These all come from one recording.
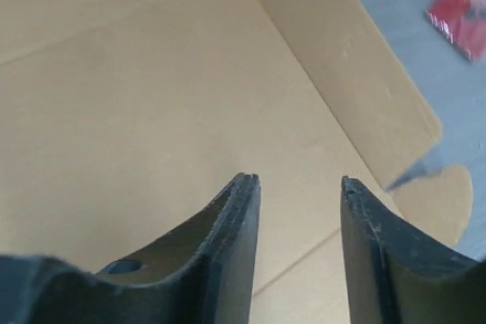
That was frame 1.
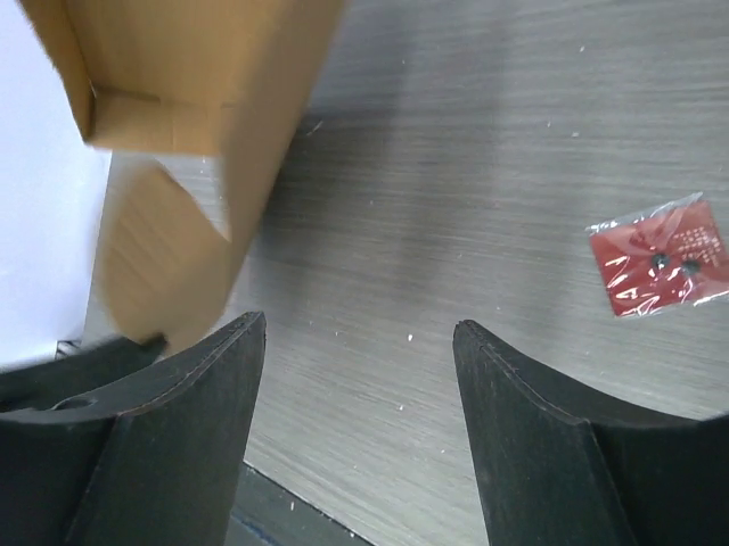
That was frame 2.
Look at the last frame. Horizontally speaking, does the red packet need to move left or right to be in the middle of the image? left
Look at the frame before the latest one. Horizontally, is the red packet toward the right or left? right
